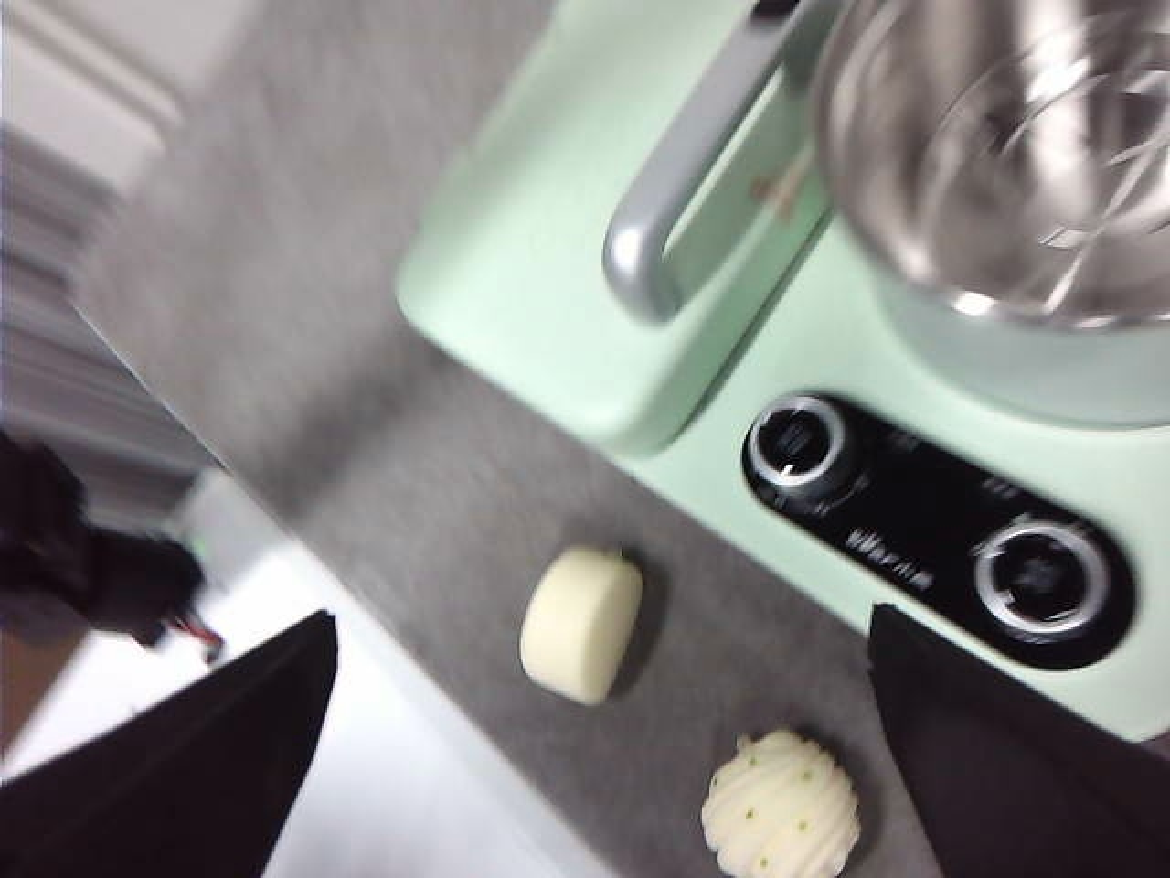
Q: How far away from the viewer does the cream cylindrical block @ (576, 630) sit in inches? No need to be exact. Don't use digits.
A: thirteen inches
